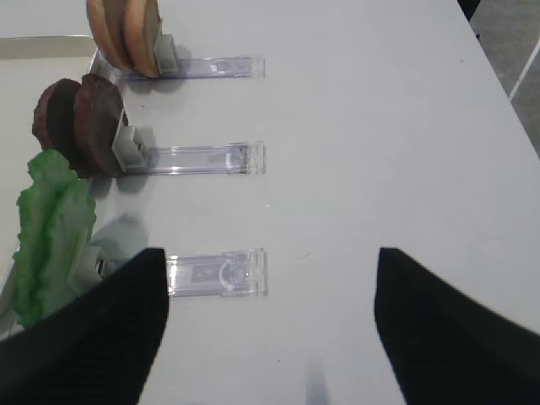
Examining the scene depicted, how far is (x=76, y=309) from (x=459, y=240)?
0.328 meters

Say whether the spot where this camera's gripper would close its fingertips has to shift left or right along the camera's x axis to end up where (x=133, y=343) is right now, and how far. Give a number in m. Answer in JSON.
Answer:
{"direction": "left", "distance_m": 0.031}

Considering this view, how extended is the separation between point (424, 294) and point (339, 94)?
1.275 feet

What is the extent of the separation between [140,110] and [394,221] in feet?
0.910

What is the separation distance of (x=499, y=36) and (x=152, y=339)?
2.212m

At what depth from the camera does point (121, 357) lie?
8.8cm

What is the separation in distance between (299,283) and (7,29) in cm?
48.2

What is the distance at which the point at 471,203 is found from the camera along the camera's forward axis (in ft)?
1.207

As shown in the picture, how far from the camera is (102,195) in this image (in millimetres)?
365

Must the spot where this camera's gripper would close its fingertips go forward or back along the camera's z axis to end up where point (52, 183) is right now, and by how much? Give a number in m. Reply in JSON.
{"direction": "forward", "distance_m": 0.124}

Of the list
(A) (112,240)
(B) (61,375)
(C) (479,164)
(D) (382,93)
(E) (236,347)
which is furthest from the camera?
(D) (382,93)

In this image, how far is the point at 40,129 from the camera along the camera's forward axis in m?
0.294

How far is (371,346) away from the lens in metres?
0.292

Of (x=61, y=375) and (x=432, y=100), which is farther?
(x=432, y=100)

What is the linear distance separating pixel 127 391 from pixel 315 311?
8.89 inches

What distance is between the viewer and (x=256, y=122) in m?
0.425

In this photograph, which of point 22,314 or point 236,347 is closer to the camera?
point 22,314

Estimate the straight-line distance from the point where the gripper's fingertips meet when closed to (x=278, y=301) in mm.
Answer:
194

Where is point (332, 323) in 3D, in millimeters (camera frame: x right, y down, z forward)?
(43, 97, 299)

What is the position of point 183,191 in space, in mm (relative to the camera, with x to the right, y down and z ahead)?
(-80, 1, 370)

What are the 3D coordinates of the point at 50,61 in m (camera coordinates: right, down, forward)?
(-0.251, -0.146, 0.470)

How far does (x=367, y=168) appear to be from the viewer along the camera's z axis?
390mm

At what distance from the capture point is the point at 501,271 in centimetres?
32.9

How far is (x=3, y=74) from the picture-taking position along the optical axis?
0.456 m

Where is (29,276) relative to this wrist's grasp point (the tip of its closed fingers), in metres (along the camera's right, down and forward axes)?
(-0.129, 0.021, 0.100)

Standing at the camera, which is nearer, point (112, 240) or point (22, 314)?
point (22, 314)

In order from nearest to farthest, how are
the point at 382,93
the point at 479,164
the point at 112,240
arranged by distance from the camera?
the point at 112,240
the point at 479,164
the point at 382,93
